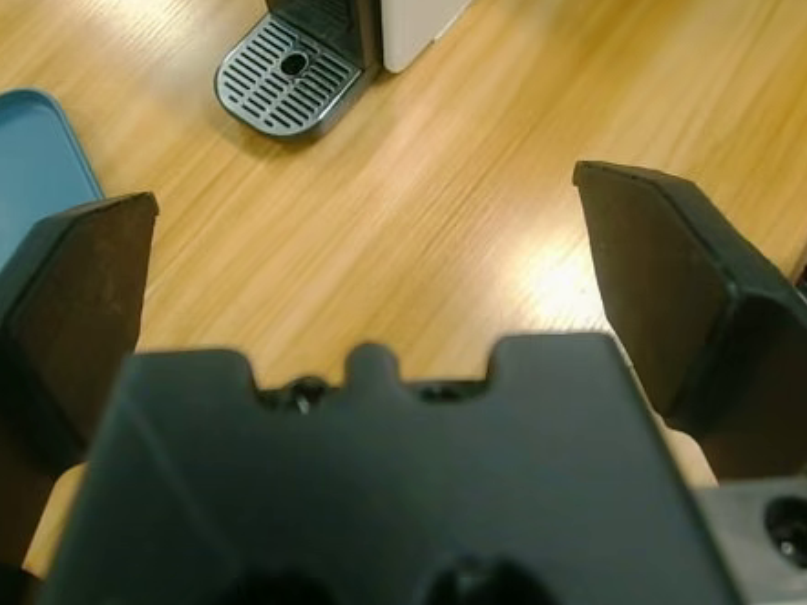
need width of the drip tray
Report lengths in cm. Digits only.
9

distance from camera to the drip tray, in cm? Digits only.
36

